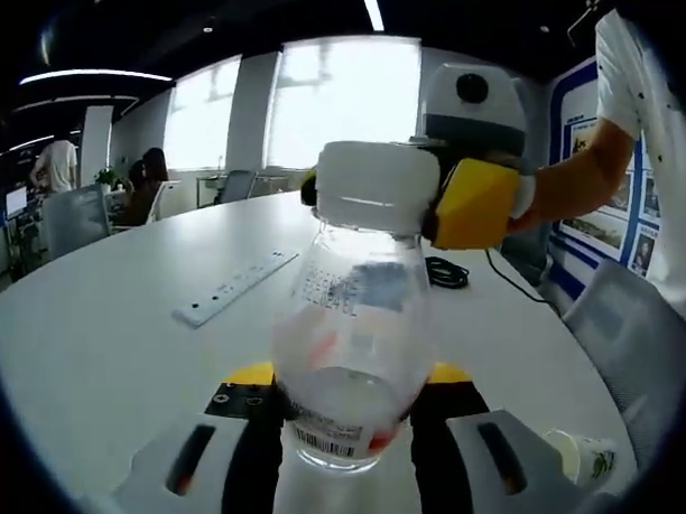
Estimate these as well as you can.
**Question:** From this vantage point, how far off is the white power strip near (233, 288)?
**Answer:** 33.0 centimeters

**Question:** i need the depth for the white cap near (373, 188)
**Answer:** 5.1 centimeters

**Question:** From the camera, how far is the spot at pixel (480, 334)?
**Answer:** 28.0 centimeters

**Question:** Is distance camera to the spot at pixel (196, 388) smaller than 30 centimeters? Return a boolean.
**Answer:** True

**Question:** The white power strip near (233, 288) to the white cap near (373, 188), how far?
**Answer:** 33.4 centimeters

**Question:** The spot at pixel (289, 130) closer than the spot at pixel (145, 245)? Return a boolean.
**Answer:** False

